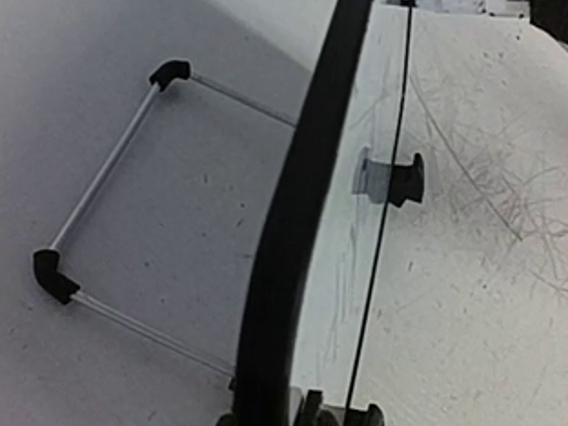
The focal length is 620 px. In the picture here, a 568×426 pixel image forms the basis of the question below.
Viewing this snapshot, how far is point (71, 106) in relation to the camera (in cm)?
31.5

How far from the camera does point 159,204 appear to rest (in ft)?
1.015

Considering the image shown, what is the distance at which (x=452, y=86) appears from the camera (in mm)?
490

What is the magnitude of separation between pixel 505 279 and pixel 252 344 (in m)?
0.357

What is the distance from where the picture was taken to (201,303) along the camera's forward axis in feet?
0.958

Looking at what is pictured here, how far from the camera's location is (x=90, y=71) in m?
0.332

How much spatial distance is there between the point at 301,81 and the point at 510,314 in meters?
0.207

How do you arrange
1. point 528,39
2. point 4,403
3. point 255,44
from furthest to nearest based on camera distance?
point 528,39
point 255,44
point 4,403

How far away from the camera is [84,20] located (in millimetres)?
350

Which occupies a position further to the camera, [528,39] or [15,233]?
[528,39]

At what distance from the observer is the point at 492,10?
0.241m

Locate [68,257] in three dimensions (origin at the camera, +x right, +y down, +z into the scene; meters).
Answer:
(-0.098, 0.022, 0.272)

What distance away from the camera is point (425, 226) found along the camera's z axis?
38.7cm

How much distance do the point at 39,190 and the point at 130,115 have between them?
73 millimetres

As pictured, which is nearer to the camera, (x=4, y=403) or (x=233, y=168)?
(x=4, y=403)

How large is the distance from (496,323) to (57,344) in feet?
0.846

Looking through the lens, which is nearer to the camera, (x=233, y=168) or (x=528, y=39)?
(x=233, y=168)

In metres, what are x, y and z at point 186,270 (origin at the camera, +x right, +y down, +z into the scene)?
(-0.047, 0.028, 0.297)

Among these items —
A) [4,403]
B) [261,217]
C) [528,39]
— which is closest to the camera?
[4,403]

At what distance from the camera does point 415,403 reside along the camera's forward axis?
1.032 feet

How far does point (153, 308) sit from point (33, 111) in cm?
12.0

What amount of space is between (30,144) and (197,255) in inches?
3.96

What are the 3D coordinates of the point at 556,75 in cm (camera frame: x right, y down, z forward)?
(28.8, -13.8, 59.9)
